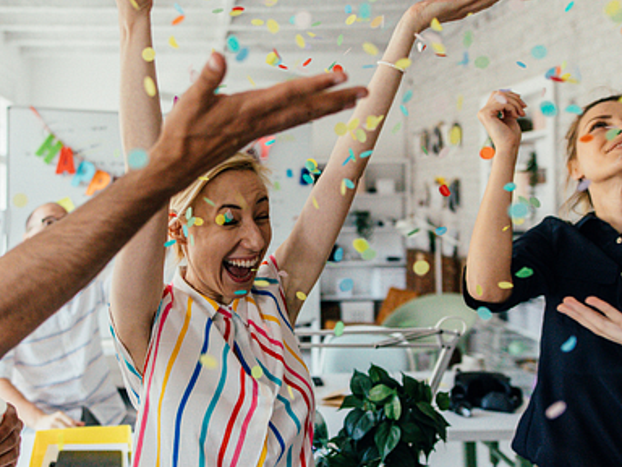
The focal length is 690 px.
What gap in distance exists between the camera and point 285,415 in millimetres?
1129

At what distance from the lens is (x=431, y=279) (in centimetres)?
735

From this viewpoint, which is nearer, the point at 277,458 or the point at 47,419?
the point at 277,458

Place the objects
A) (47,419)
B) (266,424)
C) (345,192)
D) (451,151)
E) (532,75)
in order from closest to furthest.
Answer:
(266,424) < (345,192) < (47,419) < (532,75) < (451,151)

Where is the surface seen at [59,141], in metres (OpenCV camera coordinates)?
(-1.79, -0.65, 4.81)

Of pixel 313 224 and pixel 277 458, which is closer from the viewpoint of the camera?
pixel 277 458

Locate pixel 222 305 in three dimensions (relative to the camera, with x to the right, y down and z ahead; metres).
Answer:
(-0.16, 0.13, 1.21)

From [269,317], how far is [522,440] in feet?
2.19

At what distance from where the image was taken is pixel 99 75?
814 cm

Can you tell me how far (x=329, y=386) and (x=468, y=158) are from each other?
11.8ft

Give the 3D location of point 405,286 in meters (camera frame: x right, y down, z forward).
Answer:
(1.06, 0.59, 7.78)

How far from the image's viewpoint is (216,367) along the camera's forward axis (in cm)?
110

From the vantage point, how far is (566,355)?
1.45 m

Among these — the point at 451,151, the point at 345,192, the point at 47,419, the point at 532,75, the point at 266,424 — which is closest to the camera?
the point at 266,424

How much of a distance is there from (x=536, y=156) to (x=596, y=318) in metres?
4.32

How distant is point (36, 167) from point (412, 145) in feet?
15.3

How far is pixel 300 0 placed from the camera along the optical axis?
18.7ft

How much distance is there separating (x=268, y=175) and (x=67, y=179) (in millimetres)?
3926

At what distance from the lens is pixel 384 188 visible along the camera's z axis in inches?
314

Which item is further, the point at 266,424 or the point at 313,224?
the point at 313,224

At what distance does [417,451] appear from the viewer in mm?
1763

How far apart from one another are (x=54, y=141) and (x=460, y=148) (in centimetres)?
361

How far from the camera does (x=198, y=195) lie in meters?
1.18
